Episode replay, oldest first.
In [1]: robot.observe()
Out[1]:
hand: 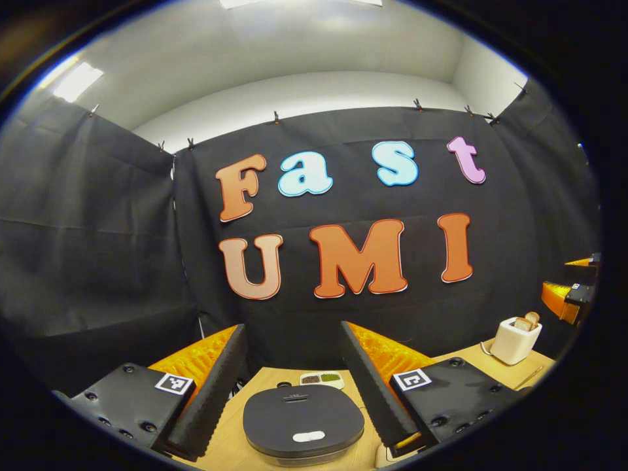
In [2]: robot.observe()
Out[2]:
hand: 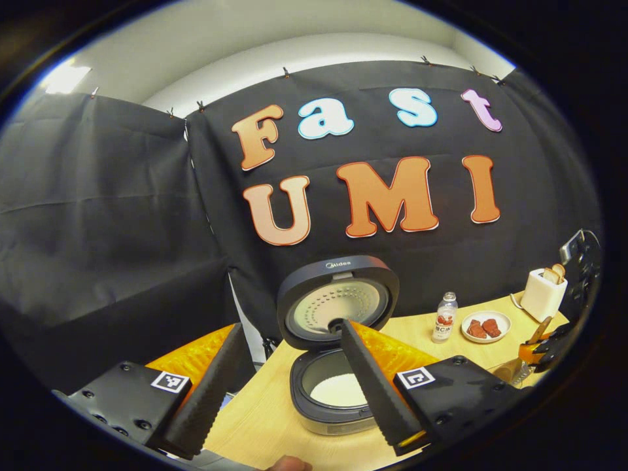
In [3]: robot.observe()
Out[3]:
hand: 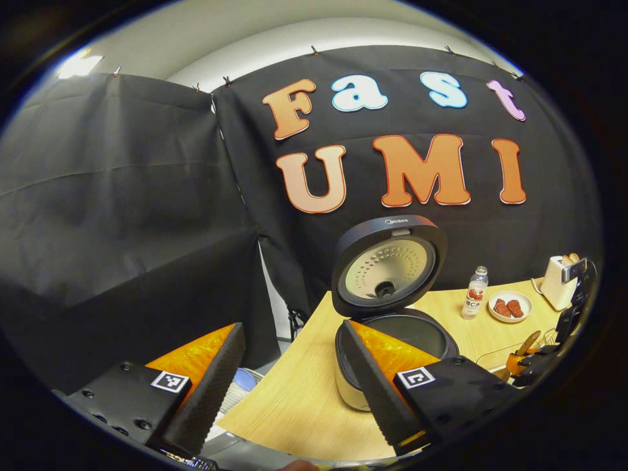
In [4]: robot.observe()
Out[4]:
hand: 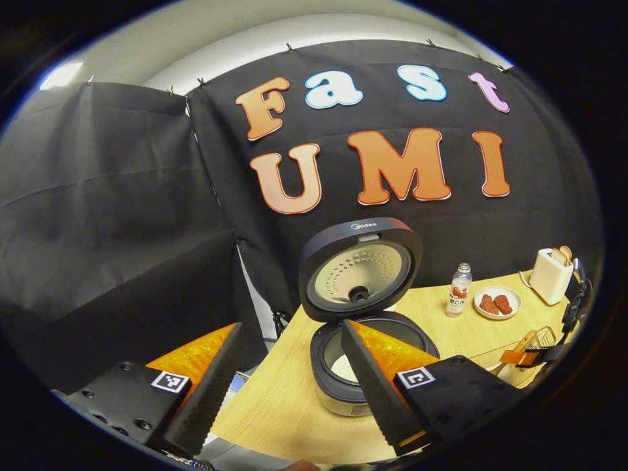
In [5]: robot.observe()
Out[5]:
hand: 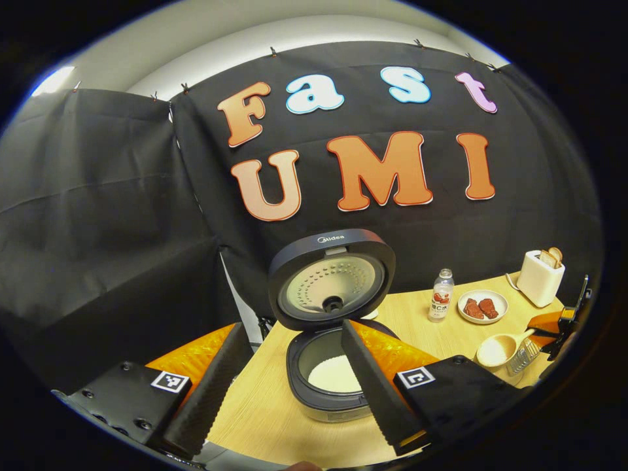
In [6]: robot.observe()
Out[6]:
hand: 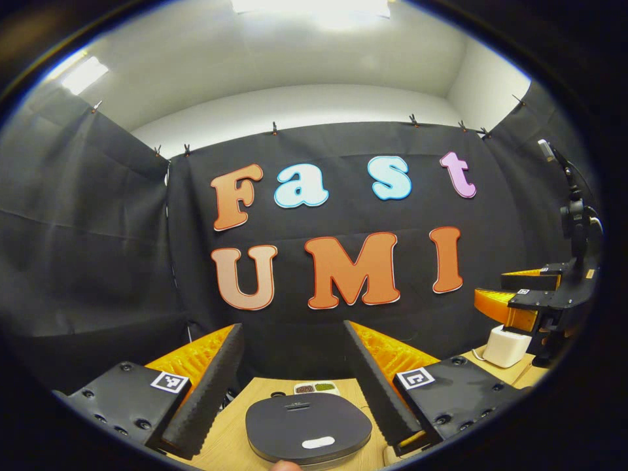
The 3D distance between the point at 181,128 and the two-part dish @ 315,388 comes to 232.1 centimetres.
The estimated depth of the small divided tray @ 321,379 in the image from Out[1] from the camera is 59.6 centimetres.
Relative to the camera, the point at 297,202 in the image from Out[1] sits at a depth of 87.0 centimetres.
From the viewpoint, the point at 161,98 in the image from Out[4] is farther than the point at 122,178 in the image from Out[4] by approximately 18.6 centimetres.
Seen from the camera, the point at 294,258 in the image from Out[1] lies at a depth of 84.3 centimetres.
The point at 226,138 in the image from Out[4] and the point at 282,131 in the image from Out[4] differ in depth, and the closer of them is the point at 282,131 in the image from Out[4].
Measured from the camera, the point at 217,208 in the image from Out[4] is 97.3 centimetres away.
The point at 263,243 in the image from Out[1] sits 88.9 centimetres from the camera.
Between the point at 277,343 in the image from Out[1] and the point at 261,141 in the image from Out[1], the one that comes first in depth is the point at 277,343 in the image from Out[1].
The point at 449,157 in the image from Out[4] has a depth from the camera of 59.0 centimetres.
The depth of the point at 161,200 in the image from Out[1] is 90.1 centimetres.
